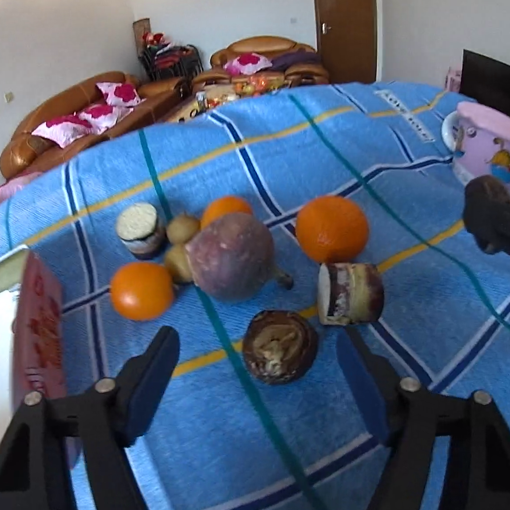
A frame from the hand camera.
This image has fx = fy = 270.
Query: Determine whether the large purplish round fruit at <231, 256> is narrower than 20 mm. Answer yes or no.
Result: No.
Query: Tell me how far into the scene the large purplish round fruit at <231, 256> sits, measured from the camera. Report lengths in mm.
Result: It's 133 mm away.
